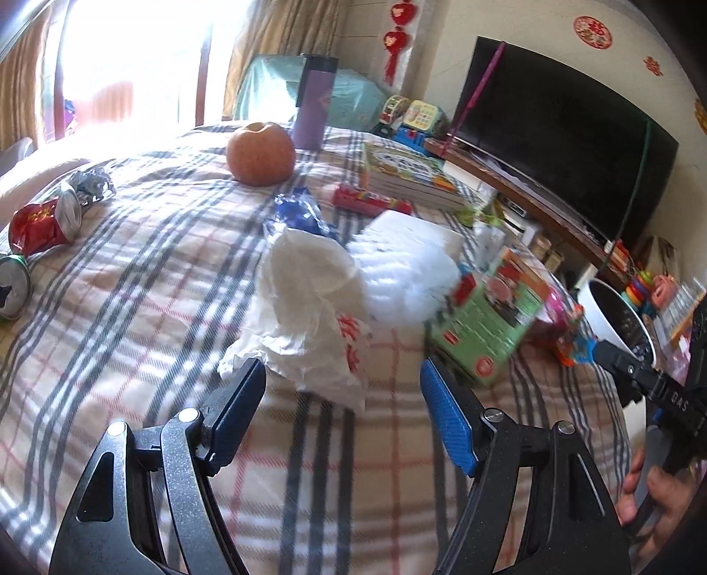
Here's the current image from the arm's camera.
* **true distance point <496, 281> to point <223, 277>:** 19.2 cm
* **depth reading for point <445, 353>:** 15.8 cm
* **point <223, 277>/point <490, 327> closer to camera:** point <490, 327>
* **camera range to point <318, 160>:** 42.2 cm
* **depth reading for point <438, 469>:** 12.1 cm
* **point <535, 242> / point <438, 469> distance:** 127.7 cm
